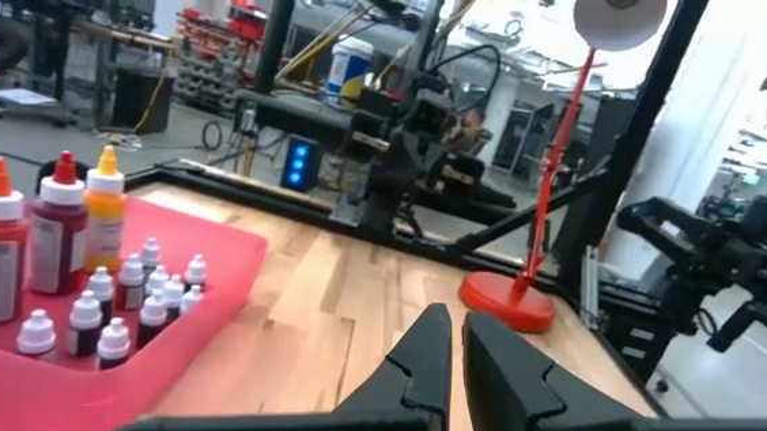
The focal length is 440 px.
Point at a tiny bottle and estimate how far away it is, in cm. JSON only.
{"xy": [86, 317], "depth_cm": 28.2}
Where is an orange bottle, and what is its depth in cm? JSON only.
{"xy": [105, 184], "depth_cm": 35.7}
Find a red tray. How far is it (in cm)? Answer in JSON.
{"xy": [53, 405], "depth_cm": 21.7}
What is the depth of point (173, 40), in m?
2.801
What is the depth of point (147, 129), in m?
2.808
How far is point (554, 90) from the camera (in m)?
3.272
